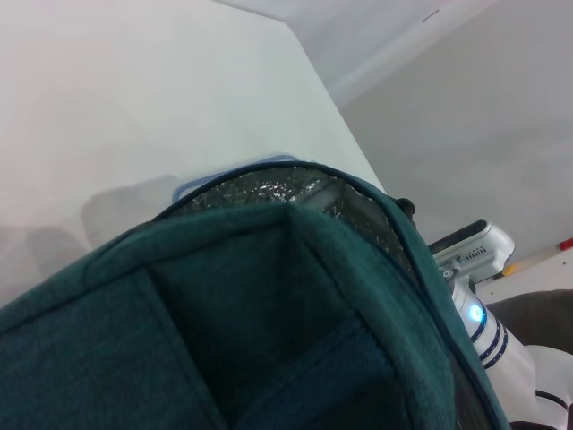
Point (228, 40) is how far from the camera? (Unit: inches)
25.0

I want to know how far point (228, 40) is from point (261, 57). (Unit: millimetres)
67

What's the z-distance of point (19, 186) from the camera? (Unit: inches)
12.4

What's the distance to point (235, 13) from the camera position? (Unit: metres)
0.684

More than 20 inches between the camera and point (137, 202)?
No.

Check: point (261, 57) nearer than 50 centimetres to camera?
No.

